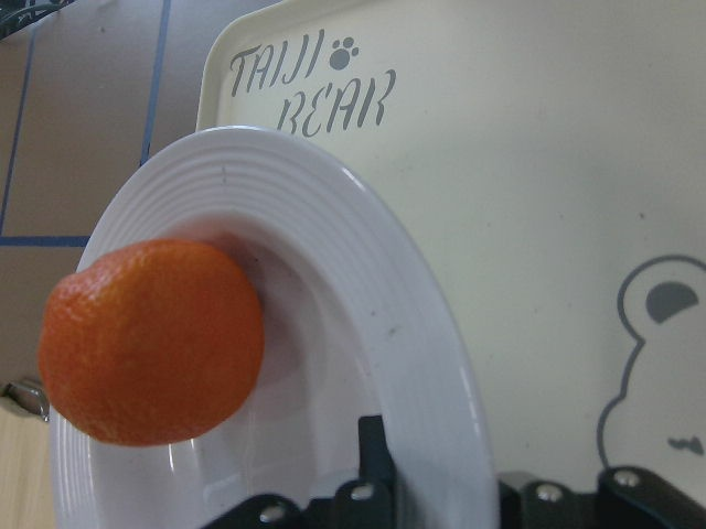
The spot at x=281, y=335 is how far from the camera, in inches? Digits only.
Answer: 7.4
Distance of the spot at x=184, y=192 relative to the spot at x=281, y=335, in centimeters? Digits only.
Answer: 6.1
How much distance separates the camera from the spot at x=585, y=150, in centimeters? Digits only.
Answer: 21.4
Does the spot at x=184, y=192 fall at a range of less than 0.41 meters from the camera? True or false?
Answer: true
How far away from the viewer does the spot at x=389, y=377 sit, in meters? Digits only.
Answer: 0.126
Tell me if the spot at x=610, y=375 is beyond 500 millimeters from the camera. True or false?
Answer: false
